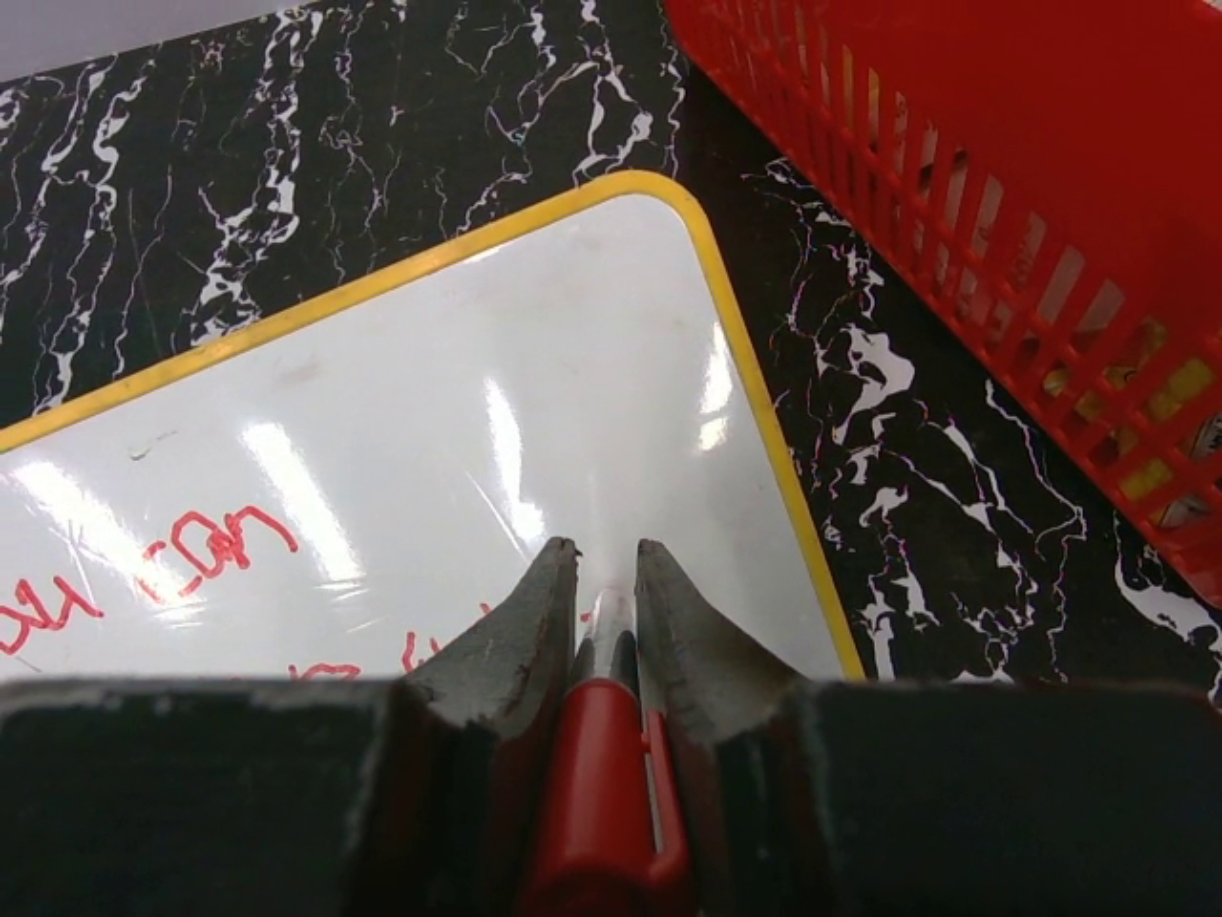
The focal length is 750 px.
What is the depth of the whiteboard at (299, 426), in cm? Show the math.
Physical span ≈ 21.0 cm
Endpoints: (18, 426), (776, 426)
Span in pixels = 776 - 18 = 758 px
Depth = focal length · physical span / span in pixels = 750 · 21.0 / 758 = 20.8 cm
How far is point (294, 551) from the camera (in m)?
0.215
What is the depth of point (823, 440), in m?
0.315
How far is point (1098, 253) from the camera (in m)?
0.199
